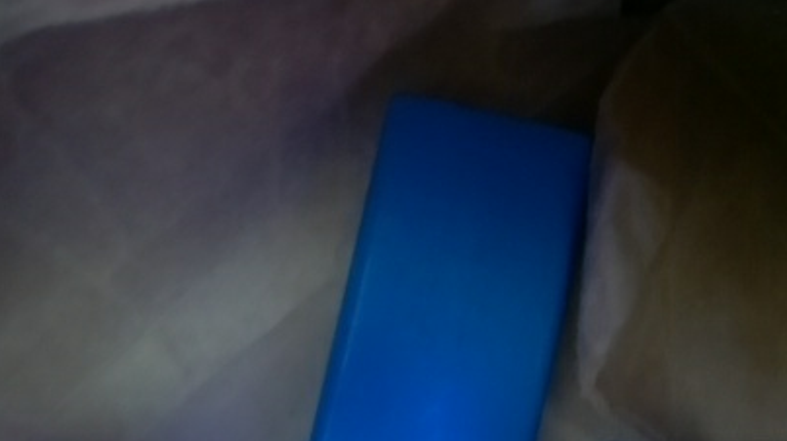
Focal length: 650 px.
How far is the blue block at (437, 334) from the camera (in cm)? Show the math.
True span ≈ 3.0 cm
Endpoints: (341, 312), (552, 362)
Span in pixels = √((552 − 341)² + (362 − 312)²) = 217 px
Distance = focal length × true span / span in pixels = 650 × 3.0 / 217 = 9.0 cm
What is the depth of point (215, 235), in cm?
10.3
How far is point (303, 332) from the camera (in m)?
0.102
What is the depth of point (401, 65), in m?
0.103
